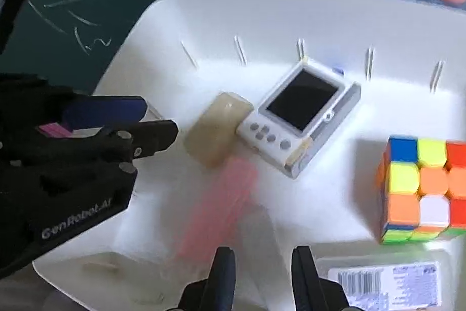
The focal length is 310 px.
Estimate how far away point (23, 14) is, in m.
0.314
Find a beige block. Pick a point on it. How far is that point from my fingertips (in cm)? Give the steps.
Where the fingertips would meet: pixel (266, 261), depth ≈ 12.9 cm
Beige block: pixel (216, 126), depth ≈ 22.5 cm
Ahead = object depth - fingertip depth = 22.5 - 12.9 = 9.6 cm
Right of the fingertips ≈ -3.6 cm
Down from the fingertips ≈ -7.2 cm
Straight-line distance = √(ahead² + right² + down²) = √(9.6² + (-3.6)² + (-7.2)²) = 12.5 cm
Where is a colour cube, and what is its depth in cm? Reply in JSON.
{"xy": [429, 189], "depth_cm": 15.5}
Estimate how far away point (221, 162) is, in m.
0.240
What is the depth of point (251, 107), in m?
0.238
